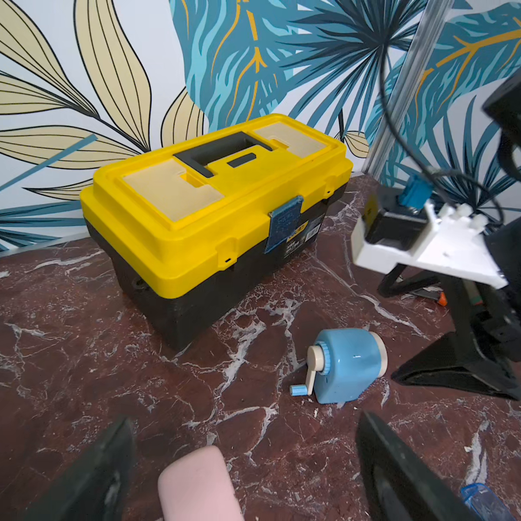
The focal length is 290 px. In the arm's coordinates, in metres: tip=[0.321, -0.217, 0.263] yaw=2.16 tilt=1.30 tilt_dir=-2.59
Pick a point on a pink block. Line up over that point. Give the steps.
Pink block: pixel (195, 487)
Spot straight below the gripper: below the image
Gap right in the image ≈ -0.014 m
Gap up in the image ≈ 0.019 m
Image right, in the arm's axes = (cos(yaw), sin(yaw)) = (cos(2.16), sin(2.16)) = (-0.556, 0.831)
Image up, in the arm's axes = (-sin(yaw), cos(yaw)) = (-0.831, -0.556)
Move = gap right · image right + gap up · image up = -0.014 · (-0.556, 0.831) + 0.019 · (-0.831, -0.556) = (-0.008, -0.022) m
Goal = tip + move = (0.321, -0.217) + (-0.008, -0.022) = (0.313, -0.239) m
Length of the move = √((-0.008)² + (-0.022)²) = 0.023 m
Lined up to begin with (within 0.02 m)? 0.023 ≥ 0.02, so no
